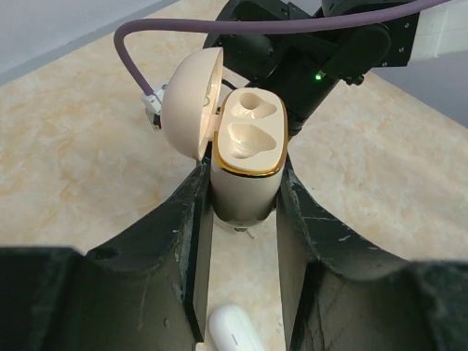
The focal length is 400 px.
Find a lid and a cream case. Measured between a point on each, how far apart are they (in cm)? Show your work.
Lid: at (191, 95), depth ≈ 11.6 cm
Cream case: at (246, 129), depth ≈ 12.6 cm
Gap across the image ≈ 1.9 cm
Depth gap = 12.6 - 11.6 = 1.0 cm
Total distance = √(gap across the image² + depth gap²) = √(1.9² + 1.0²) = 2.1 cm
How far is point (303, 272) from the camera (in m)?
0.07
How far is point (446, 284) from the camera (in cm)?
3.2
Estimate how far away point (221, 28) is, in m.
0.29
